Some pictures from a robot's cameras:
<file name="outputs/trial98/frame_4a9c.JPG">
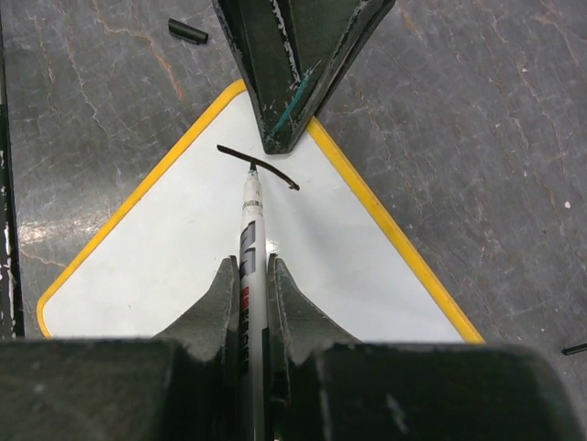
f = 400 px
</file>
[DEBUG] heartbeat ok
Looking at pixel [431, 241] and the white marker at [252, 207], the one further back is pixel [431, 241].
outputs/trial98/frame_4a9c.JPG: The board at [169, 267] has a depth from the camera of 23.7 cm.
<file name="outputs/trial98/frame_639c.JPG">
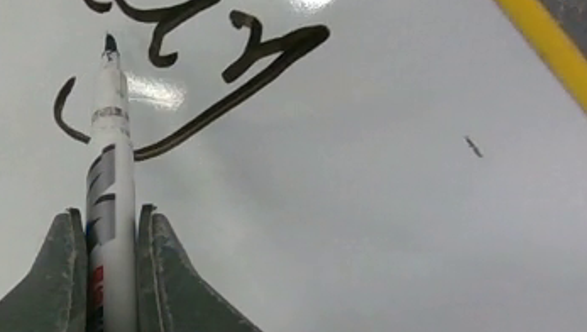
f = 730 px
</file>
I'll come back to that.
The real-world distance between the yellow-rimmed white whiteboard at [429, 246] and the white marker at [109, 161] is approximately 8.5 cm.
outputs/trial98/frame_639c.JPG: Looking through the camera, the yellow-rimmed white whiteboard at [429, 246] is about 19.0 cm away.
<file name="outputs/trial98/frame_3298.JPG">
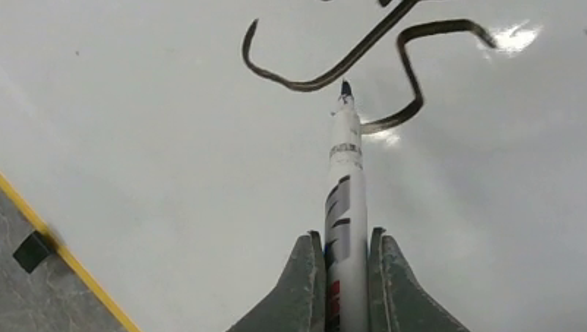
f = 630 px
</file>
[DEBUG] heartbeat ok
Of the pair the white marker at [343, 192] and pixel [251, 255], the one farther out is pixel [251, 255].
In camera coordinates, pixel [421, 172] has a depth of 19.2 cm.
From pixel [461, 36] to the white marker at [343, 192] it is 5.7 cm.
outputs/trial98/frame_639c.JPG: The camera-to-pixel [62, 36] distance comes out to 19.2 cm.
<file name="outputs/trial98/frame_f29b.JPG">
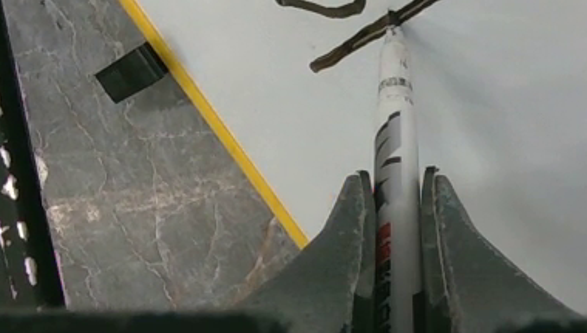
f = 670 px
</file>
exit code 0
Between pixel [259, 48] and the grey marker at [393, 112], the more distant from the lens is pixel [259, 48].
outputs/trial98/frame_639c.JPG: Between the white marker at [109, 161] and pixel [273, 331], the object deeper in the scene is pixel [273, 331].
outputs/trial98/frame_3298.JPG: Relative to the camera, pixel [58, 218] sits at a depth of 31.1 cm.
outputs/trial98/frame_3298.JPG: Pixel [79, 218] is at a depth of 30.3 cm.
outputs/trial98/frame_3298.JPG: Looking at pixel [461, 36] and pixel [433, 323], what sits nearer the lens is pixel [433, 323].
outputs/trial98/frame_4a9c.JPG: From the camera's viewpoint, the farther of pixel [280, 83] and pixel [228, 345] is pixel [280, 83].
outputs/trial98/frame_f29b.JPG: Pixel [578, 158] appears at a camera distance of 16.8 cm.
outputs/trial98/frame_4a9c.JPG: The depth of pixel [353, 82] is 42.6 cm.
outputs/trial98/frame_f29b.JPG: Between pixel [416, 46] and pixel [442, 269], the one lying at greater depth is pixel [416, 46].
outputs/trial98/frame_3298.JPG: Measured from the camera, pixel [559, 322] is 18.4 cm away.
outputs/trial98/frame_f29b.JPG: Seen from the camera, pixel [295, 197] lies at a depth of 24.7 cm.
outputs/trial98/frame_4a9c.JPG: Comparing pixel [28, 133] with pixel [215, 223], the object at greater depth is pixel [28, 133].
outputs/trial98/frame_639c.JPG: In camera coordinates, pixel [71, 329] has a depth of 8.3 cm.
